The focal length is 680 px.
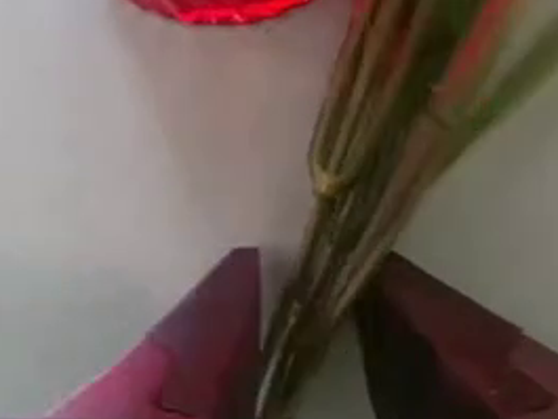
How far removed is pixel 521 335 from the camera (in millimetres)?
76

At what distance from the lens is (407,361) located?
8.2 cm

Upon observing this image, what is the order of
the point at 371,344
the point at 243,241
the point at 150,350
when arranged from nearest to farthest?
the point at 150,350 → the point at 371,344 → the point at 243,241

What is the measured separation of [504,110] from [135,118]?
6.3 centimetres

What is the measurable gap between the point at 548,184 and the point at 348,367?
4.3 centimetres

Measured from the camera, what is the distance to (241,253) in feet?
0.335

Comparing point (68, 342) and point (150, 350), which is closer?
point (150, 350)

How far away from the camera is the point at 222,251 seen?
11.9cm

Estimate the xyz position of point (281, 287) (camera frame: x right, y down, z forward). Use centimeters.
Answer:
(0.0, 1.3, 11.5)

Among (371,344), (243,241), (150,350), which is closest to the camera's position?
(150,350)

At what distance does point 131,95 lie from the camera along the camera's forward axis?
4.85 inches

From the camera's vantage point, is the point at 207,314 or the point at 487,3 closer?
the point at 207,314

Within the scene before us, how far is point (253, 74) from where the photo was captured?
119mm

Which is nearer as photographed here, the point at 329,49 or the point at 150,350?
the point at 150,350

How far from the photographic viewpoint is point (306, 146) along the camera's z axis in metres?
0.118

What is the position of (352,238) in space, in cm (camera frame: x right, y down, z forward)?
(1.1, 0.4, 10.8)

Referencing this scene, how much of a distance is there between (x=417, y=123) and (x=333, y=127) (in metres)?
0.013

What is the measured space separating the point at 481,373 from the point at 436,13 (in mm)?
56

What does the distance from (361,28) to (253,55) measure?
0.073 feet

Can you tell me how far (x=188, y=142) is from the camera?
4.77 inches

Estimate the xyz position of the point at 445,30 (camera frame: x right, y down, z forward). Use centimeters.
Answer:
(2.5, -2.7, 10.1)

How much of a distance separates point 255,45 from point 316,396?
2.37 inches

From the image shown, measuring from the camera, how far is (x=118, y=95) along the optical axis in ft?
0.406
